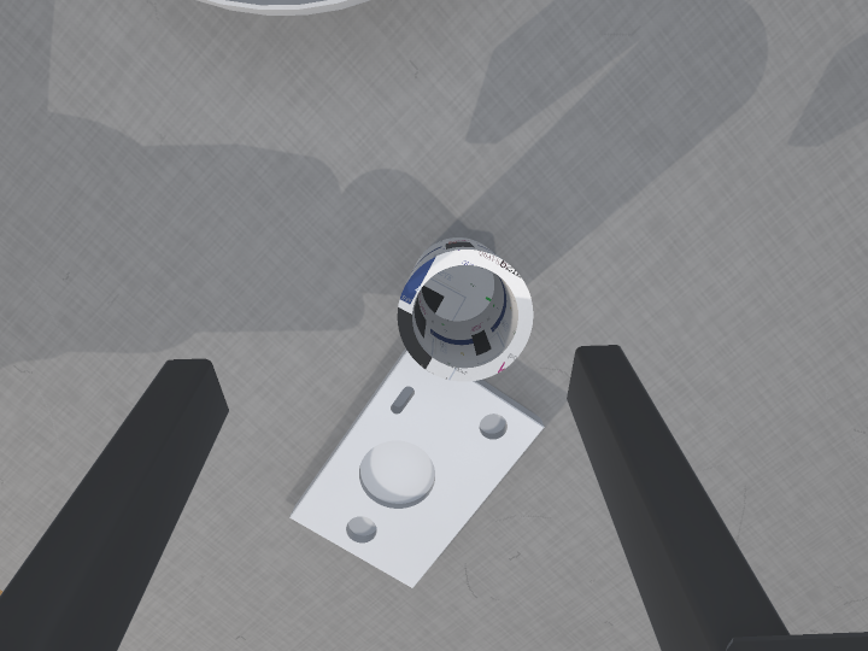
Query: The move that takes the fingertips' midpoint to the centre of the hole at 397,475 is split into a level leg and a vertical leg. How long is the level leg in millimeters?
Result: 66
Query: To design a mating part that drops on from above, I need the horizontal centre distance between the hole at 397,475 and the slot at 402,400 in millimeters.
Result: 35
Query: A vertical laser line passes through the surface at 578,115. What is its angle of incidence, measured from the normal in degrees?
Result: 0
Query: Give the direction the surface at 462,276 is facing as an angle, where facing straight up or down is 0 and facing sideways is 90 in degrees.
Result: 0
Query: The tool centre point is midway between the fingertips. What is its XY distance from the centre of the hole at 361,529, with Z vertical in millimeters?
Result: 96
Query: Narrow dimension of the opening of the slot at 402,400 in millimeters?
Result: 5
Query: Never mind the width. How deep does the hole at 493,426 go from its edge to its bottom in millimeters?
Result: 5
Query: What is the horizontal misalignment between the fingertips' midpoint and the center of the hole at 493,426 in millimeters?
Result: 55
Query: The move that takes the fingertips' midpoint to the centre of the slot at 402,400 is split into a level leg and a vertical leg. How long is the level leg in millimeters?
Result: 30
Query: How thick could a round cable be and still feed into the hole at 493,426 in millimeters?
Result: 12
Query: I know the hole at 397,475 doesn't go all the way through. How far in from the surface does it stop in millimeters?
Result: 4
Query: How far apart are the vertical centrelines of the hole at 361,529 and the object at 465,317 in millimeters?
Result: 118
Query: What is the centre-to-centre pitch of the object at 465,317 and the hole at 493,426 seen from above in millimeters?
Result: 61
